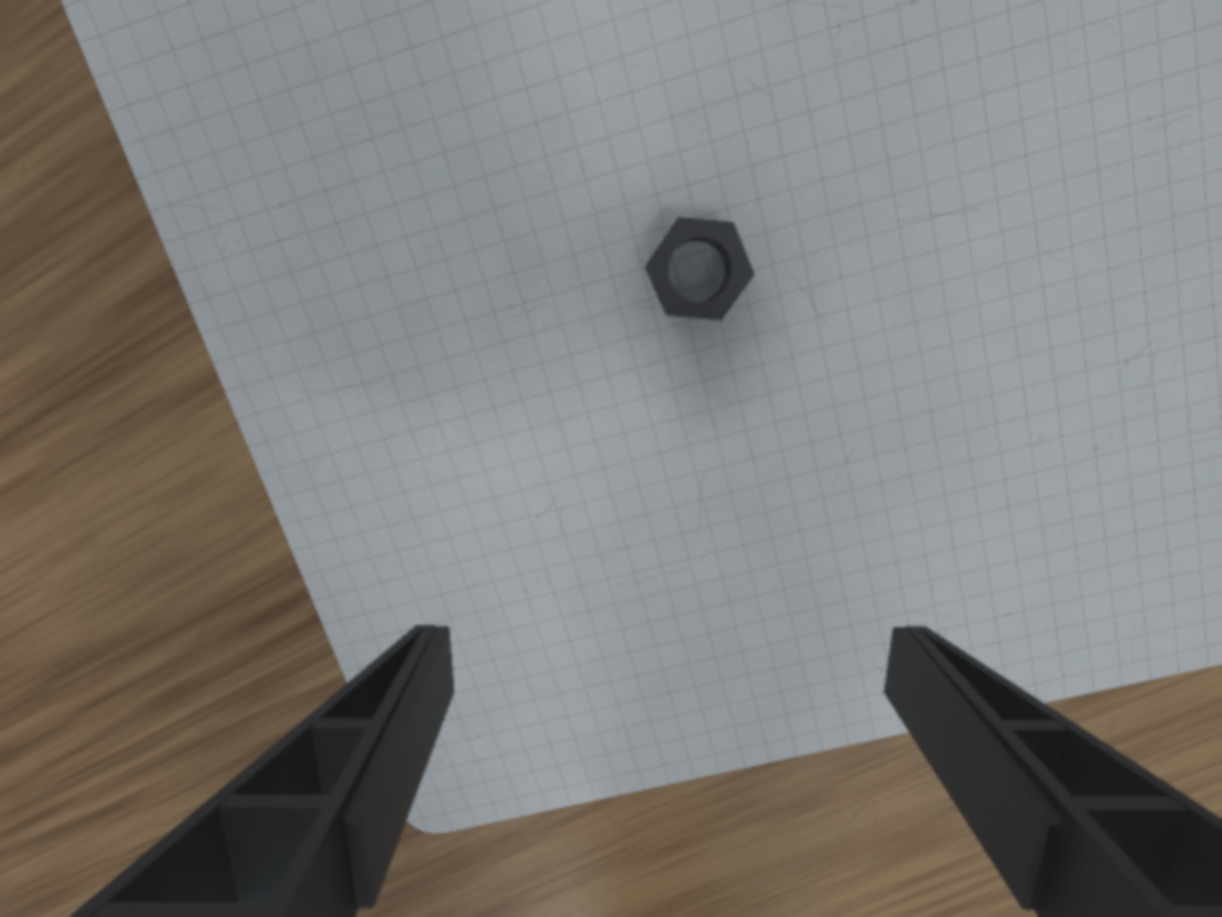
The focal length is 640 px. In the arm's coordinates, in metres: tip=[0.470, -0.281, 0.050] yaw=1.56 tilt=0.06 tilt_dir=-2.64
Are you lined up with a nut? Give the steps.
Nut: at (730, 258)
Where the gripper would land: (652, 498)
Gap right in the picture ≈ 0.019 m
Gap up in the picture ≈ 0.071 m
Picture right, in the arm's axes = (cos(yaw), sin(yaw)) = (cos(1.56), sin(1.56)) = (0.011, 1.000)
Picture up, in the arm's axes = (-sin(yaw), cos(yaw)) = (-1.000, 0.011)
Move = gap right * picture right + gap up * picture up = 0.019 * (0.011, 1.000) + 0.071 * (-1.000, 0.011) = (-0.071, 0.020) m
New position = tip + move = (0.470, -0.281) + (-0.071, 0.020) = (0.399, -0.261) m
Distance to move = sqrt((-0.071)^2 + 0.020^2) = 0.074 m
Lined up (within 0.02 m)? 0.074 >= 0.02, so no
